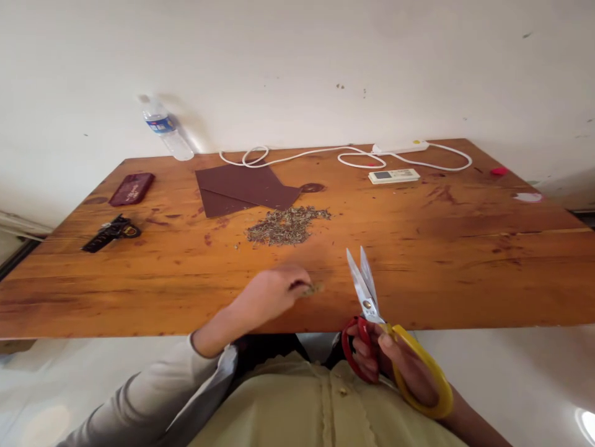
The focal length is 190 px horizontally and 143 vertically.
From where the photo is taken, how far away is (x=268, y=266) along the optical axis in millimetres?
380

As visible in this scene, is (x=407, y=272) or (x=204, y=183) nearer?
(x=407, y=272)

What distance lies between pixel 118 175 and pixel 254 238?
0.554 metres

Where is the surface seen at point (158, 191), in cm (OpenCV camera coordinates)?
(-39.9, -12.0, 55.2)

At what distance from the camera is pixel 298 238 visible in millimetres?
414

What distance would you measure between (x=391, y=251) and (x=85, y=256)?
0.639 metres

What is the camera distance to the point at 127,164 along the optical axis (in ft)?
2.129

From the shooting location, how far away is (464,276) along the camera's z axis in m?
0.345

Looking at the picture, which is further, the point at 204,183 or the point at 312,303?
the point at 204,183

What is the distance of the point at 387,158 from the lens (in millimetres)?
594

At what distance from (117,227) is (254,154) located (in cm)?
45.9

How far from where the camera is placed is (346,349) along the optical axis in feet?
0.941

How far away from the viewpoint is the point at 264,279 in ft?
0.842

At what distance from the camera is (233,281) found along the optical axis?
36.3 centimetres

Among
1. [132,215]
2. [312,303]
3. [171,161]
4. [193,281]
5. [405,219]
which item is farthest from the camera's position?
[171,161]

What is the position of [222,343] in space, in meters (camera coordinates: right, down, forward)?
(-0.083, 0.176, 0.213)

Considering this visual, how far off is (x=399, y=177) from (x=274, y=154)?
0.391m

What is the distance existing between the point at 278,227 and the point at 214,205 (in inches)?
7.50

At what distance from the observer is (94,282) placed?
37.1 centimetres

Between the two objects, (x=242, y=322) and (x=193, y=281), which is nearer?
(x=242, y=322)

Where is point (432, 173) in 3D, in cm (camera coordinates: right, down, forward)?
(36.6, -17.9, 53.2)

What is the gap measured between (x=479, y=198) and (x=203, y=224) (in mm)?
664

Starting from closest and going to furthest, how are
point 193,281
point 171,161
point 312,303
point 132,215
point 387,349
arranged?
point 387,349
point 312,303
point 193,281
point 132,215
point 171,161
